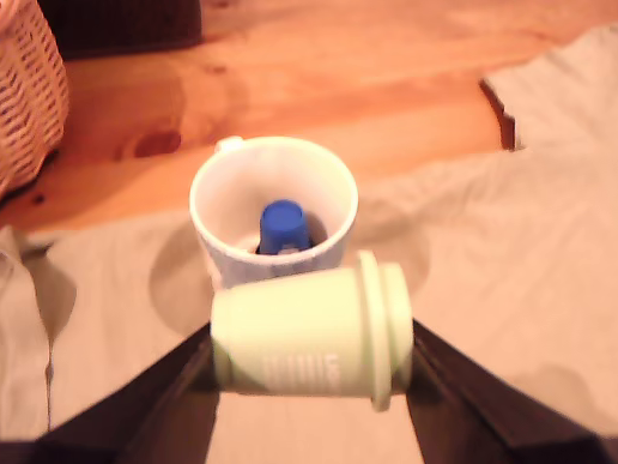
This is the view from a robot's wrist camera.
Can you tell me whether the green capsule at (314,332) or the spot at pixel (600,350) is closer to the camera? the green capsule at (314,332)
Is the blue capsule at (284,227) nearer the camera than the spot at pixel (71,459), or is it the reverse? the spot at pixel (71,459)
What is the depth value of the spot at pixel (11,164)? 12.8 inches
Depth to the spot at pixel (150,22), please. 17.6 inches
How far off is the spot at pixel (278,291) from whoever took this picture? 4.7 inches
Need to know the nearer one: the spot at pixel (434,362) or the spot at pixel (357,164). the spot at pixel (434,362)
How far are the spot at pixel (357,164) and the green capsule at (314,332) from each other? 11.5 inches
